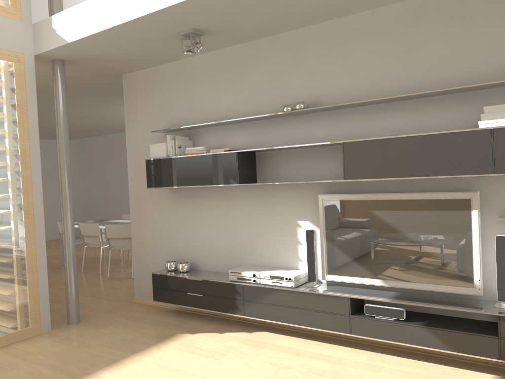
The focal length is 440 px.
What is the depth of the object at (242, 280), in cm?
409.2
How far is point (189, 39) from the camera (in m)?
3.72
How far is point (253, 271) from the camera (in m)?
4.07
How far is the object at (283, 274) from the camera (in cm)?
389.0
